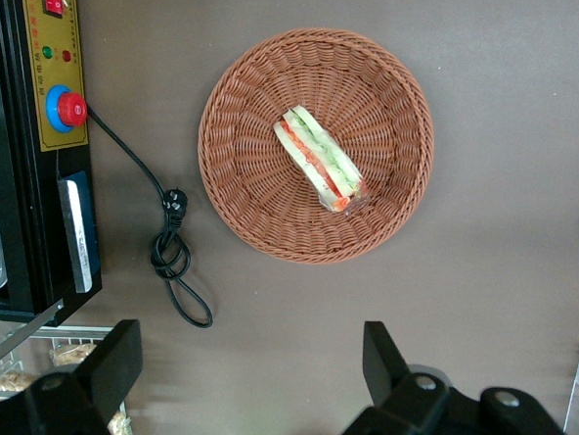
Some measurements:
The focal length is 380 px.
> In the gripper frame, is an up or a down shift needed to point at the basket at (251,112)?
up
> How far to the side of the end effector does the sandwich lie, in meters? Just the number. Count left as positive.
-0.056
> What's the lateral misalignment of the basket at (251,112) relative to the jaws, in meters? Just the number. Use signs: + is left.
0.028
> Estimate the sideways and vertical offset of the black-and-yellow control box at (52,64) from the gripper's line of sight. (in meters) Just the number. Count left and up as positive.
0.262, 0.170
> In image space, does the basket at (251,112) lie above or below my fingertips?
above
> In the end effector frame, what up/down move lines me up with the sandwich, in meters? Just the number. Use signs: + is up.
0.058
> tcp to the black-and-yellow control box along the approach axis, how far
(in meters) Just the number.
0.320
